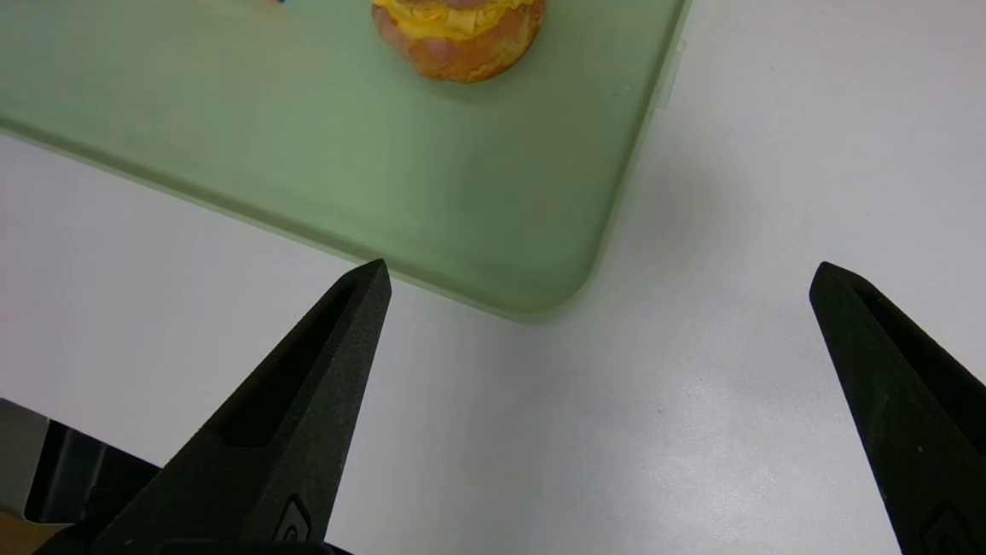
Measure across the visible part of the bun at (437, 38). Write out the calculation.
Real size ≈ 6.3 cm
Opposite edges: (383, 38), (534, 38)
Size in pixels = 534 - 383 = 151 px
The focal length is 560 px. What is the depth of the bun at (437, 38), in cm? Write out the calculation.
Distance = focal length · real size / size in pixels = 560 · 6.3 / 151 = 23.4 cm
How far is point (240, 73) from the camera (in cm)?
27.3
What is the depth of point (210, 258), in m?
0.282
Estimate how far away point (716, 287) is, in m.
0.247
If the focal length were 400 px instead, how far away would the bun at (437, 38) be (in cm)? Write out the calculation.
Distance = focal length · real size / size in pixels = 400 · 6.3 / 151 = 16.7 cm
